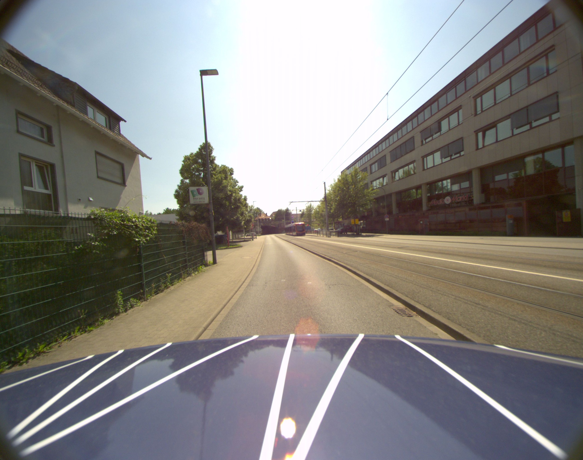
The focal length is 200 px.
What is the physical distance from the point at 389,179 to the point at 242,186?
87.3 feet

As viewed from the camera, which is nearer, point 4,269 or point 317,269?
point 4,269

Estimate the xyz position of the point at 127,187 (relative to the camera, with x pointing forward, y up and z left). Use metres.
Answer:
(13.34, 2.90, 10.77)

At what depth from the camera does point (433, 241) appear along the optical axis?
54.3 feet

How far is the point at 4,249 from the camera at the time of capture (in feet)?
7.98

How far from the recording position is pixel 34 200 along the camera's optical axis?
8586mm

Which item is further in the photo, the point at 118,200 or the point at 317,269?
the point at 118,200

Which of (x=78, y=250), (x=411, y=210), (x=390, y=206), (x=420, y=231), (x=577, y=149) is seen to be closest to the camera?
(x=78, y=250)

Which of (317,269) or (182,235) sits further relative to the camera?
(317,269)

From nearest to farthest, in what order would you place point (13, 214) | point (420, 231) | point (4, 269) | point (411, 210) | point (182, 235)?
1. point (4, 269)
2. point (182, 235)
3. point (13, 214)
4. point (420, 231)
5. point (411, 210)

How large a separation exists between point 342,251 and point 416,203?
25768 mm

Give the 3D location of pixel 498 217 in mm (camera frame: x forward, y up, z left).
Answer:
(19063, 1356, -19174)

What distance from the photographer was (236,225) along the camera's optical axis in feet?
76.8

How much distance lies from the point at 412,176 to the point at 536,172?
1343cm

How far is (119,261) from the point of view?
4050 millimetres

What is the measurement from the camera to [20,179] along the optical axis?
7569 mm

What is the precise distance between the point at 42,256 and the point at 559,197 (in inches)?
1179

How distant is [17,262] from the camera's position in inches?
99.9

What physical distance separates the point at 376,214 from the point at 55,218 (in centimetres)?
4561

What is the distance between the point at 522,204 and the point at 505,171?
465 centimetres

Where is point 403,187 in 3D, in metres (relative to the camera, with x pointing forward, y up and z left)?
(33.48, 7.30, -18.07)

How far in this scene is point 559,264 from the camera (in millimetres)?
6102

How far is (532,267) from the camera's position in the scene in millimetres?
6130
